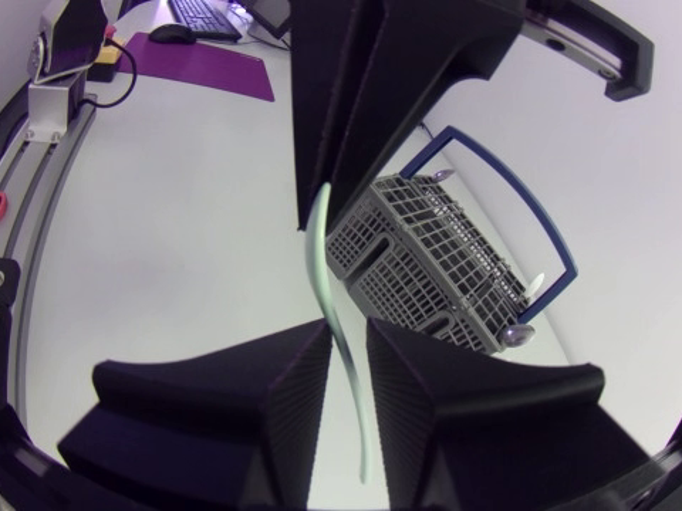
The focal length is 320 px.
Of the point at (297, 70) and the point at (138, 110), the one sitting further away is the point at (138, 110).
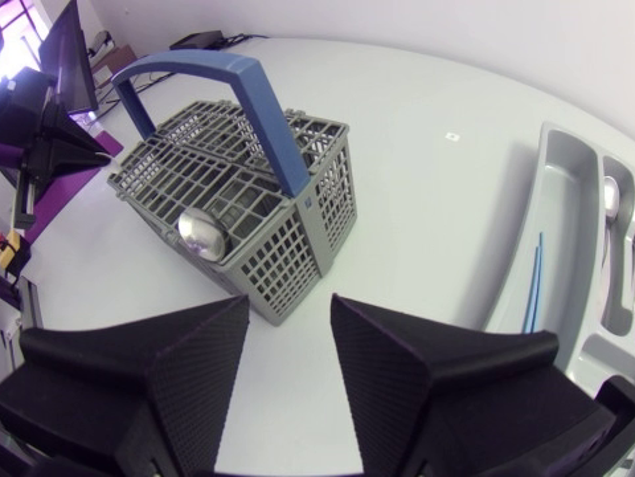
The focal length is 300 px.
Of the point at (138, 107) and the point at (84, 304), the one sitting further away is the point at (84, 304).
